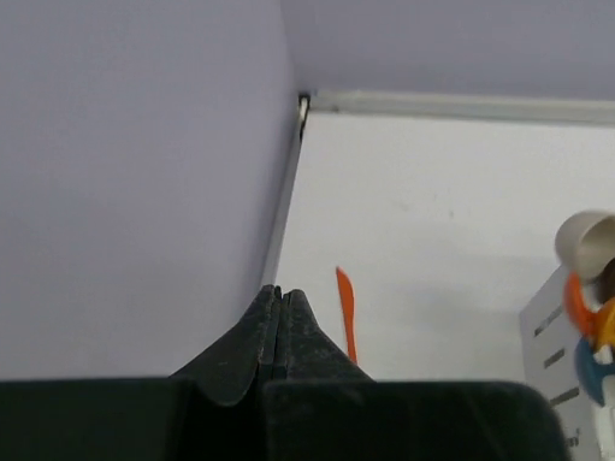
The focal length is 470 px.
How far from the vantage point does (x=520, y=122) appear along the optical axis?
584mm

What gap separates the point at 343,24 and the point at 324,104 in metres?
0.12

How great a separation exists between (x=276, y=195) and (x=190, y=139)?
23.2cm

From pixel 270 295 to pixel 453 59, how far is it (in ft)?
1.72

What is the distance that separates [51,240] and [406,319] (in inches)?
13.74

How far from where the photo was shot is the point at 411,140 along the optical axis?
1.900 feet

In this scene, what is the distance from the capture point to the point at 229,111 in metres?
0.41

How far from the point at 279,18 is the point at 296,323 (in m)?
0.51

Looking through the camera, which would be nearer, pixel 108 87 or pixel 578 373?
pixel 108 87

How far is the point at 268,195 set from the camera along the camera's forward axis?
55.4 centimetres

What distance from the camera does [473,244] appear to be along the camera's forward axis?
0.50 metres

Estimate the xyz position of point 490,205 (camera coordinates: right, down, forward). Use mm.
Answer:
(203, -28, 524)

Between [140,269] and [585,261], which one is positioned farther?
[585,261]

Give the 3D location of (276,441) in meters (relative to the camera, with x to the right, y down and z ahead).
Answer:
(-0.002, 0.014, 0.031)

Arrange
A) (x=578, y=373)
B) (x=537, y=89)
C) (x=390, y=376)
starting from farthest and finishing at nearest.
(x=537, y=89) → (x=390, y=376) → (x=578, y=373)

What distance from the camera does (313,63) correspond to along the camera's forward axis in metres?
0.60

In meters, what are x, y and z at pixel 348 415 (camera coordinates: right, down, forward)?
(0.003, 0.013, 0.032)

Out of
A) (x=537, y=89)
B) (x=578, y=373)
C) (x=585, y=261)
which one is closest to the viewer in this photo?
(x=578, y=373)

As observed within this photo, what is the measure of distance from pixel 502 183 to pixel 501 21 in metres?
0.18

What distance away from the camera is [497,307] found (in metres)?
0.47

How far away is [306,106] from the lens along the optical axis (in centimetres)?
64.6

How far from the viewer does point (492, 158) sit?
21.83 inches
